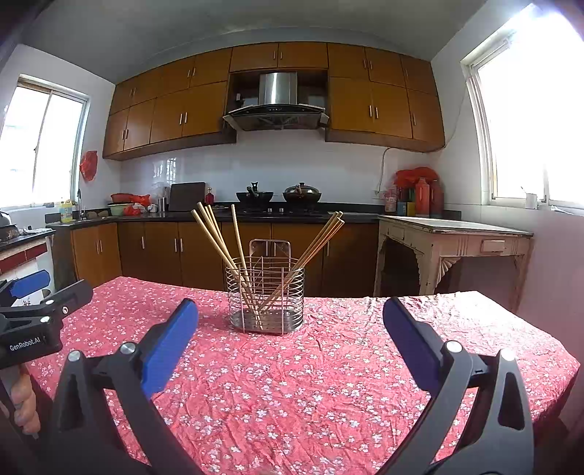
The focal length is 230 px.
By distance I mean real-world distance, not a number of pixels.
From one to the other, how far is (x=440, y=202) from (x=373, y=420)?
1970 millimetres

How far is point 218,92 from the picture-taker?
5.240 ft

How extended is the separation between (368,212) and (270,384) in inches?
78.21

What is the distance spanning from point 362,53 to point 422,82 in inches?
24.81

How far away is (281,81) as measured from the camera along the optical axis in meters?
1.604

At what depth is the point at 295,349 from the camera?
13.56 inches

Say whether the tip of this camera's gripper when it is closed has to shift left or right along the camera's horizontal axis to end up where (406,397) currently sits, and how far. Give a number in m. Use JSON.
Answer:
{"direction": "right", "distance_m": 0.152}

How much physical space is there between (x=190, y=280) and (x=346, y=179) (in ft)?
5.380

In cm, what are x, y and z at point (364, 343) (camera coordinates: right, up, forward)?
(13.2, -18.9, 35.6)

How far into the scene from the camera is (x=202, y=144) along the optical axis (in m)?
1.975

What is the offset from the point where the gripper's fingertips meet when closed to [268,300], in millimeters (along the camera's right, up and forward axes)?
(-43, -82, 285)

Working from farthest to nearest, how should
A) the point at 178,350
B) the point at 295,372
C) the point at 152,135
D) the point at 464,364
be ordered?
the point at 152,135 > the point at 295,372 > the point at 178,350 > the point at 464,364

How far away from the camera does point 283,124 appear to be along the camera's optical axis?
1810 mm

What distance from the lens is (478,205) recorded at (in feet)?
3.959

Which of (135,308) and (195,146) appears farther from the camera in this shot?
(195,146)

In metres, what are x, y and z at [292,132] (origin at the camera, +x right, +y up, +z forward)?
(0.013, 1.004, 1.978)

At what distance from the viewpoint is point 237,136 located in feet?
6.590

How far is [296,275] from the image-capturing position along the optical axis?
393 mm

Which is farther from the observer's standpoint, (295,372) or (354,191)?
(354,191)

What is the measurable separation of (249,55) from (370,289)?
2284mm

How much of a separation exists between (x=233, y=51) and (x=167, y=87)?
2.395 feet

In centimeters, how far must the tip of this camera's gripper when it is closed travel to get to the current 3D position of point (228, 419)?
19.7

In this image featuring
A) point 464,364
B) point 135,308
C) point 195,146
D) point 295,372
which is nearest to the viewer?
point 464,364

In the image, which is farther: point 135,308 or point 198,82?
point 198,82

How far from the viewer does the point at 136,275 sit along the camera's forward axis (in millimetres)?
1698

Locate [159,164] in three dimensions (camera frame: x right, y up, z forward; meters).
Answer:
(-1.469, 0.825, 2.095)

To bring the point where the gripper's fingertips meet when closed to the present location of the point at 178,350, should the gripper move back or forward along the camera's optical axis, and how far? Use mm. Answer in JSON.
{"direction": "back", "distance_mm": 47}
